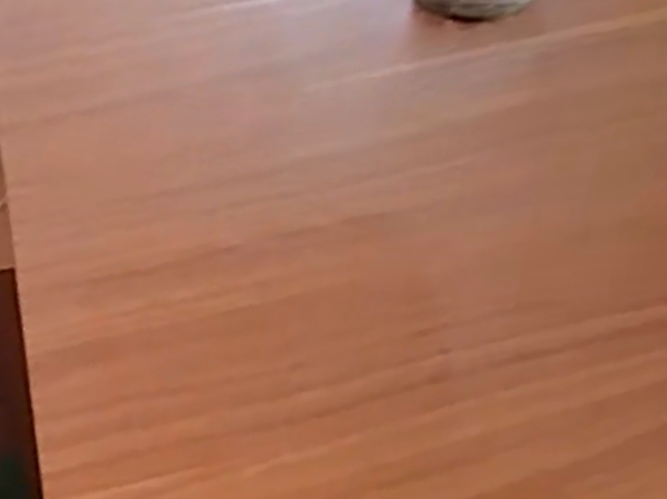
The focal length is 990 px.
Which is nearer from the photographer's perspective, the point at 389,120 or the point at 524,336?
the point at 524,336

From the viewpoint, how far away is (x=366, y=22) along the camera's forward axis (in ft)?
2.094

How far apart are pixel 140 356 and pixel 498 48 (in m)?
0.302

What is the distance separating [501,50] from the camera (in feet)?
2.020

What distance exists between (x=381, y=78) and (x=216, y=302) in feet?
0.630

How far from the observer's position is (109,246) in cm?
50.6

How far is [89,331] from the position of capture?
0.469 metres

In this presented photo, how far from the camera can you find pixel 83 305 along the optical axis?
1.578ft

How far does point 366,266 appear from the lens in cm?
50.0

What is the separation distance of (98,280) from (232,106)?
0.148m

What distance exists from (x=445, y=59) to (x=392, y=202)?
0.433 feet

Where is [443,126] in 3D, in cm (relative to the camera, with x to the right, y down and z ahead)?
(6.2, -6.9, 56.6)

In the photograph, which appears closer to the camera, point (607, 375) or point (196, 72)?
point (607, 375)

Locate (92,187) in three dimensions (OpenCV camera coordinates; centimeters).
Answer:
(-13.2, -3.4, 53.5)

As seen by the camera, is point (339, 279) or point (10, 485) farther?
point (10, 485)

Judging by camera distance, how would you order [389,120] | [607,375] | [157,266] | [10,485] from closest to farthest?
1. [607,375]
2. [157,266]
3. [389,120]
4. [10,485]

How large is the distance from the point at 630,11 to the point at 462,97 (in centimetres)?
14.0

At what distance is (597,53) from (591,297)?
19.8 cm

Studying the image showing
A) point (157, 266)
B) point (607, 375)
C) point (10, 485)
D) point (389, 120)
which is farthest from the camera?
point (10, 485)

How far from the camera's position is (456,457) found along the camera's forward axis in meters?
0.420

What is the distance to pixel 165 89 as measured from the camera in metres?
0.596

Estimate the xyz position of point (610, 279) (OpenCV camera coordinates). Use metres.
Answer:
(0.134, 0.014, 0.489)

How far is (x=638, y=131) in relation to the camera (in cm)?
56.8
